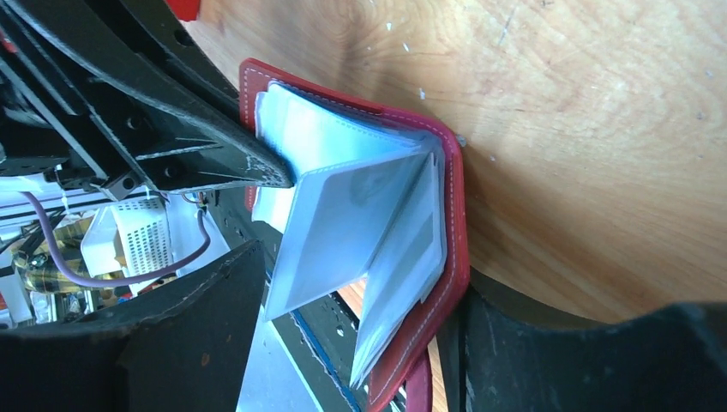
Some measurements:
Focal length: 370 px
Question: sideways offset the red cover at (394, 369) vs gripper
Answer: Right: 19 mm.

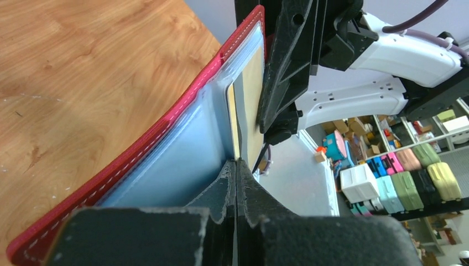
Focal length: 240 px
Question: sideways offset the red cover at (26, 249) vs gripper
Answer: Left: 55 mm.

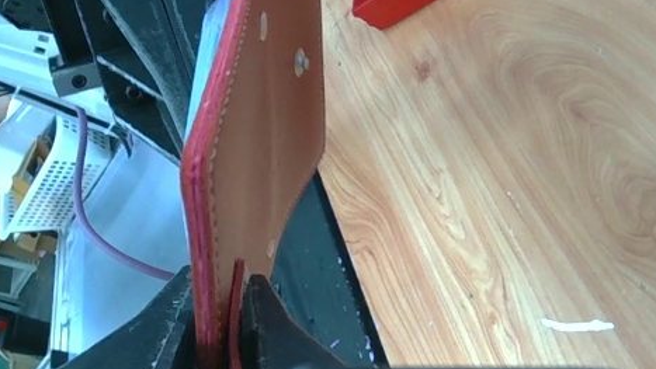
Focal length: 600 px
Question: sideways offset the thin red leather at (254, 141) vs gripper
Answer: Right: 8 mm.

